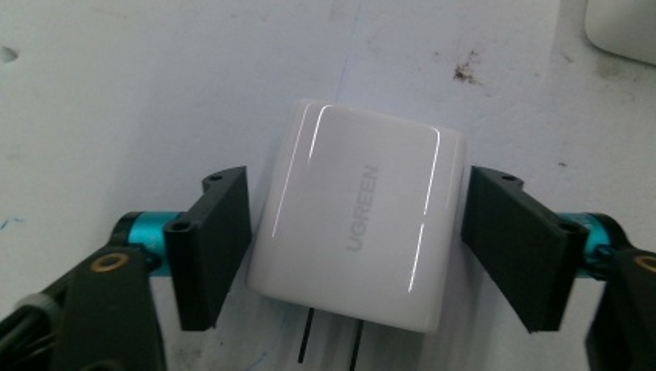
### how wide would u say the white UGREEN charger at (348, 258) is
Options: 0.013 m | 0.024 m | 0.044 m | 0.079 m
0.044 m

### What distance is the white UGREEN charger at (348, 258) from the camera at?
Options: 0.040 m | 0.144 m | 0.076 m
0.076 m

